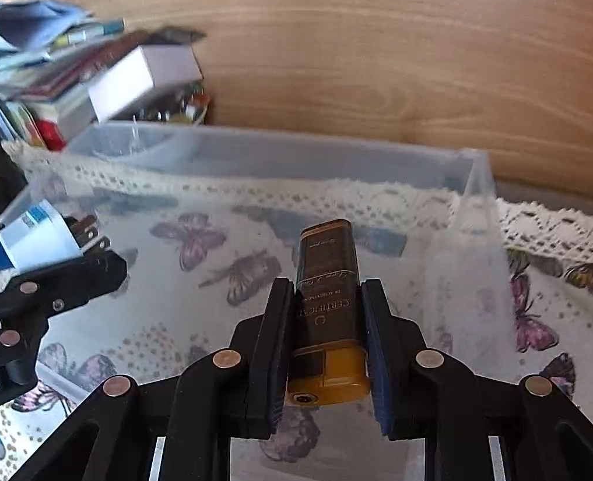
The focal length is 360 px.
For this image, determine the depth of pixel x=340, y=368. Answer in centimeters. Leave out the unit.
9.0
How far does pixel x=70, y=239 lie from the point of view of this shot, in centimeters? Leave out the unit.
12.2
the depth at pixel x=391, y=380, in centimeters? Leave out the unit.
7.0
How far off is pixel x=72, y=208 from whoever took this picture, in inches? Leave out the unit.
10.2
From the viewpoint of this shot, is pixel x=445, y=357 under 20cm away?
yep
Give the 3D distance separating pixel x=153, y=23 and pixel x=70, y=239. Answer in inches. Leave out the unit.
9.7
